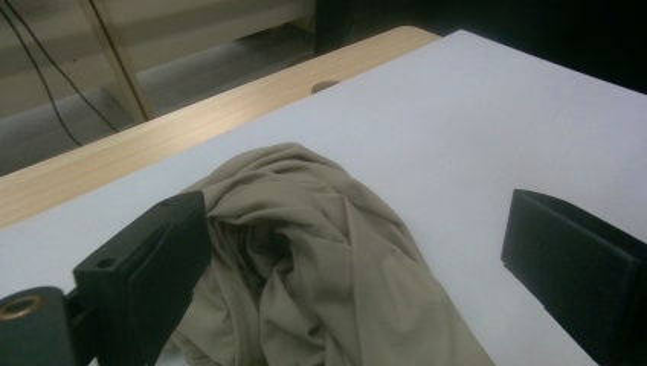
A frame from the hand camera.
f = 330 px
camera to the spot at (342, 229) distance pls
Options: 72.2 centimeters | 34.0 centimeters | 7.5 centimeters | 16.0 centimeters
16.0 centimeters
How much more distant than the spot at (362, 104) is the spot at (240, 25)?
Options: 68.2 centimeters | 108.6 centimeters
108.6 centimeters
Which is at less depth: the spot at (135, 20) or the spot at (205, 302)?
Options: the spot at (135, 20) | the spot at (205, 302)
the spot at (205, 302)
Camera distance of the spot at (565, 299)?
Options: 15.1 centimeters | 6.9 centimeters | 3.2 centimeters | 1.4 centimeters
6.9 centimeters
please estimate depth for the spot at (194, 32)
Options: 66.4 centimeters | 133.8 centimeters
133.8 centimeters
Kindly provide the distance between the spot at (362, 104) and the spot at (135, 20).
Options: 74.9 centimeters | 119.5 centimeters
119.5 centimeters
